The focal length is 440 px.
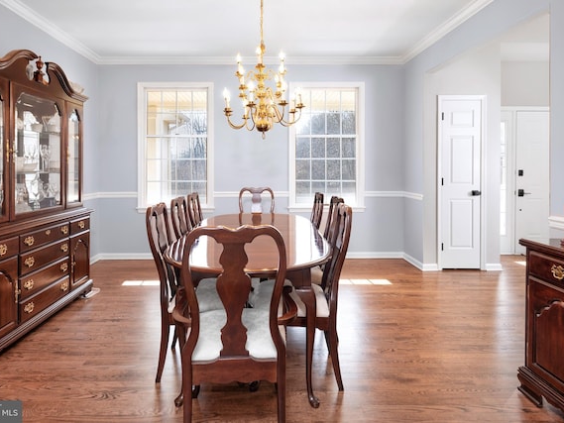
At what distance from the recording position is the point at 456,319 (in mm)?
3569

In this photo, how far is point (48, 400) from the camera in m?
2.22

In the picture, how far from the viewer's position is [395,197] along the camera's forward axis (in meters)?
6.11

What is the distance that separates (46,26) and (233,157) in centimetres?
256

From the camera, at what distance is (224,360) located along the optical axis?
5.95 ft

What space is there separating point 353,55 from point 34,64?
12.3 ft

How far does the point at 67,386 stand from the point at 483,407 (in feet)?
7.08

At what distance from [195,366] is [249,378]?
0.23 meters

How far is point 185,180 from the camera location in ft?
19.8

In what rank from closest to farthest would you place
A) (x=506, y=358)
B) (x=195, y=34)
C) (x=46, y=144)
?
1. (x=506, y=358)
2. (x=46, y=144)
3. (x=195, y=34)

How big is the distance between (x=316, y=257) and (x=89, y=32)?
13.2ft

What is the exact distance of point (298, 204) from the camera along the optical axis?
6.05 m

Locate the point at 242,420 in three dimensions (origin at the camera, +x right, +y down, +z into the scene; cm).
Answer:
(-19, 97, 206)

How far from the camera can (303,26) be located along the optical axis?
15.2 feet

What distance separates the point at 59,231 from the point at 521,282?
4.56 m

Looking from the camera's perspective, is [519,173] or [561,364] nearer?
[561,364]

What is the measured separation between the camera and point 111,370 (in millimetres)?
2573

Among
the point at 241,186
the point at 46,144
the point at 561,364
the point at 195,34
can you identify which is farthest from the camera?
the point at 241,186

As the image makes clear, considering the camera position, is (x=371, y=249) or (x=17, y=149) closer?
(x=17, y=149)

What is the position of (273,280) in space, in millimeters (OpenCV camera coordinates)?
(-57, 439, 2804)

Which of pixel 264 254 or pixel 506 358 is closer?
pixel 264 254

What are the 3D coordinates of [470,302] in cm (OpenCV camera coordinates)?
(170, 82, 405)

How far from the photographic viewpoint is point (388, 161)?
6075mm
